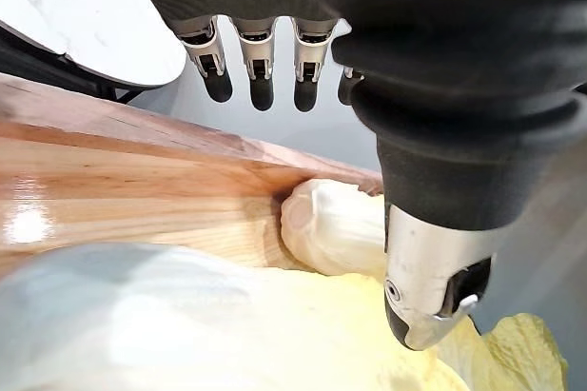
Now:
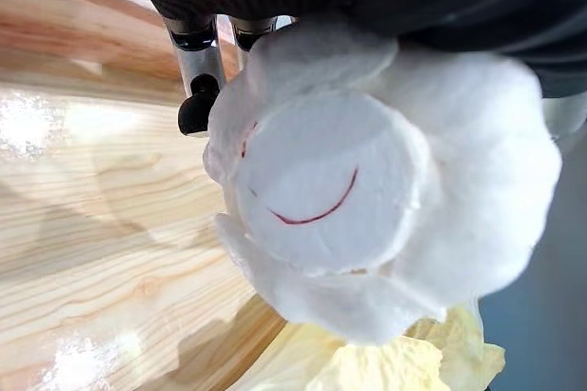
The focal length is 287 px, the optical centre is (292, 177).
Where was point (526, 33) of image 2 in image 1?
on the gripper
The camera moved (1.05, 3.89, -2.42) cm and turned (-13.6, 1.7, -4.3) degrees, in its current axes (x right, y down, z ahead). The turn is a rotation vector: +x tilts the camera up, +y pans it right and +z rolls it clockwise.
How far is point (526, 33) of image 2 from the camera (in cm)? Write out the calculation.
In image 1: it moves with the camera, so can't triangulate
Estimated depth ≈ 4.5 cm
